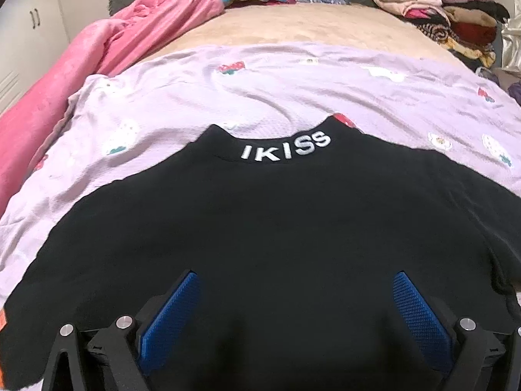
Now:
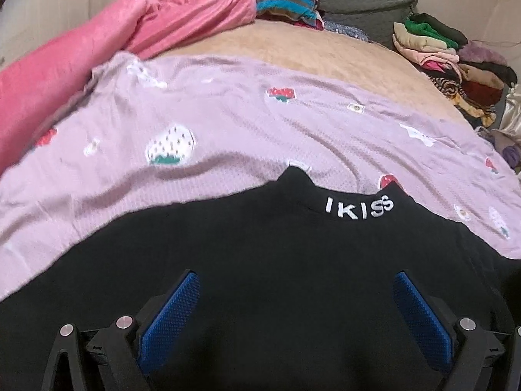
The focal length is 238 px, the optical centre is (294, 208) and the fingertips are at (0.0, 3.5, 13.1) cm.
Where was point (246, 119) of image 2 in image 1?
[188, 98]
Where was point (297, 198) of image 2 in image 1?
[214, 152]
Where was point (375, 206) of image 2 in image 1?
[299, 143]
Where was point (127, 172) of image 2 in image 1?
[86, 167]
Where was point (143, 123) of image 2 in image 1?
[102, 128]
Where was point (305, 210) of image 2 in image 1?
[220, 161]
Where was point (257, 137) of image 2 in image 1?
[195, 111]
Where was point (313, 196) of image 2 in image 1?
[230, 147]
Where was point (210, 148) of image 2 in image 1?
[148, 131]
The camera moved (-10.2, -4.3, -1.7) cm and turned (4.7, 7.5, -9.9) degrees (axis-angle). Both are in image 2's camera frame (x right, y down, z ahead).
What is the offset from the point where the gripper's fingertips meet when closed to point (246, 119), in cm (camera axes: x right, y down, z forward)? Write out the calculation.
Same point in image 1: (188, 98)
Lens distortion: too large to triangulate
Depth ≈ 31.2 cm
Right of the camera ≈ -6.7 cm
Down from the camera ≈ -12.5 cm
Offset = (right, down, depth) − fingertips = (-6.7, -12.5, 31.2) − (0.0, 3.5, 13.1) = (-6.7, -16.0, 18.1) cm
Between the fingers? no
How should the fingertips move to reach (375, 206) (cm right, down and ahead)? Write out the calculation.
Same point in image 1: (299, 143)
Lens distortion: small
With the camera's turn undone = (299, 143) rotated by (-4.7, -7.5, 9.9) degrees = (277, 162)
Disparity in x = 277 − 375 = -98 px
Pixels from centre = 277 − 294 = -17 px
Depth = (focal length × move right − pixels from centre × move ahead) / disparity = (238 × (-10.2) − (-17) × (-1.7)) / (-98) = (-2427.6 − 28.9) / (-98) = -2456.5 / (-98) = 25.1 cm
Right of the camera ≈ 8.8 cm
Down from the camera ≈ -0.2 cm
Offset = (right, down, depth) − fingertips = (8.8, -0.2, 25.1) − (0.0, 3.5, 13.1) = (8.8, -3.7, 12.0) cm
Between the fingers? no
